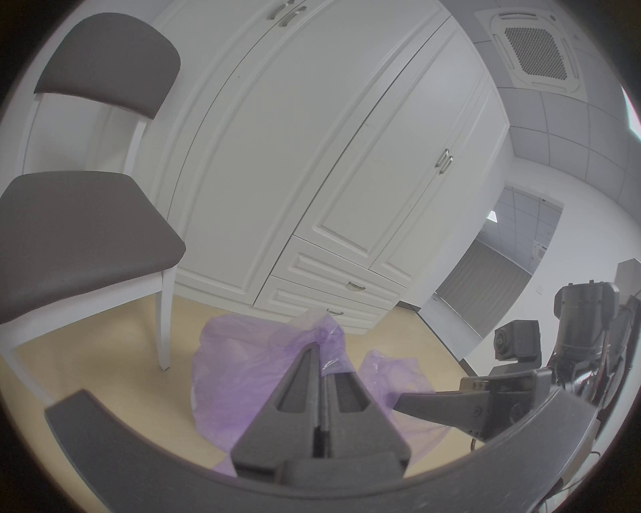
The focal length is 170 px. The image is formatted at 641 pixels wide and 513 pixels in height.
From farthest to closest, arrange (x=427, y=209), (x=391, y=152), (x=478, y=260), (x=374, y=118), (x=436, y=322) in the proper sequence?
(x=478, y=260) → (x=436, y=322) → (x=427, y=209) → (x=391, y=152) → (x=374, y=118)

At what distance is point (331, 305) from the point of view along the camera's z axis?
0.832 meters

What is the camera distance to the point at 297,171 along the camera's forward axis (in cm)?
48.2

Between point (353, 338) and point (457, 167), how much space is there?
3.643 feet

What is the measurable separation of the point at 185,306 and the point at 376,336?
1206 mm

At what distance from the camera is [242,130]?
37.9 centimetres

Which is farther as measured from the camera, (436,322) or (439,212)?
(436,322)

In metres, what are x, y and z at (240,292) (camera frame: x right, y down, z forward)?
(-0.317, 0.141, 0.643)

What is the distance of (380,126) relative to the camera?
18.45 inches

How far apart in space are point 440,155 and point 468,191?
0.343 m

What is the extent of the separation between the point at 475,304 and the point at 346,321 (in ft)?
20.634

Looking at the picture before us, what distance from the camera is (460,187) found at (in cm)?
69.7

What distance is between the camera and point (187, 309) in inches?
22.15

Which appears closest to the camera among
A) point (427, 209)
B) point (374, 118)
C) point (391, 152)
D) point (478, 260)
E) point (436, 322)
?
point (374, 118)

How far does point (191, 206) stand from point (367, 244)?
0.650 metres

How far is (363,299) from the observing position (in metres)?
0.881

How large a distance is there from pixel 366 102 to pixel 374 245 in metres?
0.533

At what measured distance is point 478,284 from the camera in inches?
179.62

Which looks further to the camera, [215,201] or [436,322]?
[436,322]

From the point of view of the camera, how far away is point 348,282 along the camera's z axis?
780mm

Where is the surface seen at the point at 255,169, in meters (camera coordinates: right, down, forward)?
(-0.184, -0.250, 0.446)

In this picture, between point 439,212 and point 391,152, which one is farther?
point 439,212

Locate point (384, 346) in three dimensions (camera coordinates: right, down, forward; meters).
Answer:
(0.464, 0.650, 1.123)
